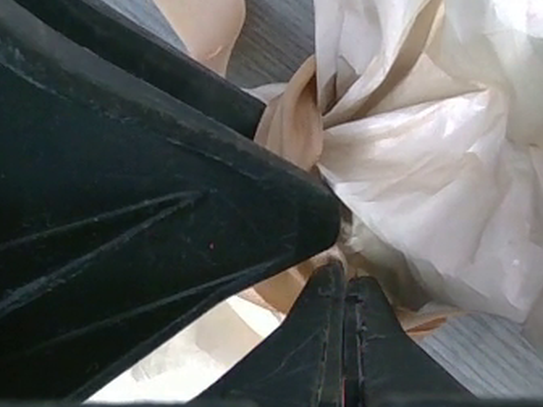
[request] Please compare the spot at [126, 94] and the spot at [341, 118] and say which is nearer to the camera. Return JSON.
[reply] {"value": "spot at [126, 94]"}
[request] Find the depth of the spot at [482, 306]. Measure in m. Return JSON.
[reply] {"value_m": 0.111}
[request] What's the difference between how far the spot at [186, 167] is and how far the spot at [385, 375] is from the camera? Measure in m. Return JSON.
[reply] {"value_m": 0.027}
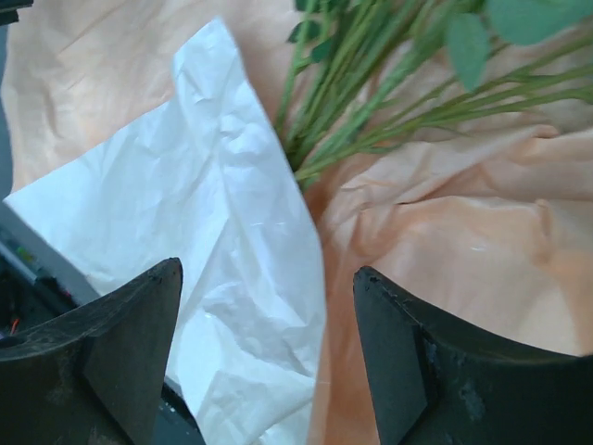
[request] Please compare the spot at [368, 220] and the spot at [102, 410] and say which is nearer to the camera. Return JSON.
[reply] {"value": "spot at [102, 410]"}
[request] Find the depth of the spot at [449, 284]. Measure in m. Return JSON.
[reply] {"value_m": 0.219}
